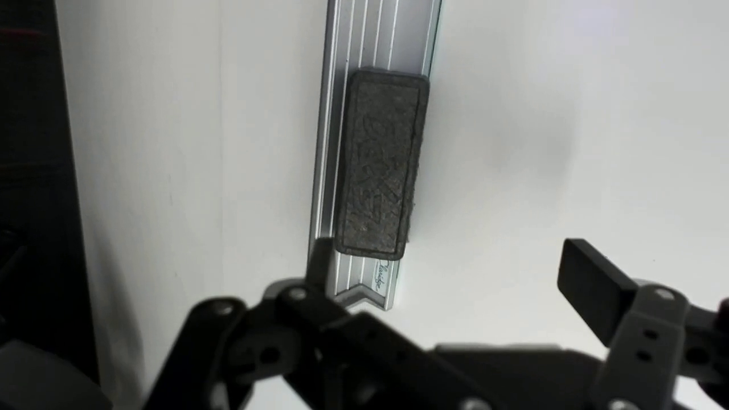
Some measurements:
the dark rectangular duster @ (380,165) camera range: 27.4 centimeters
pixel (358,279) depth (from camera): 34.1 centimeters
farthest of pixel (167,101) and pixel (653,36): pixel (167,101)
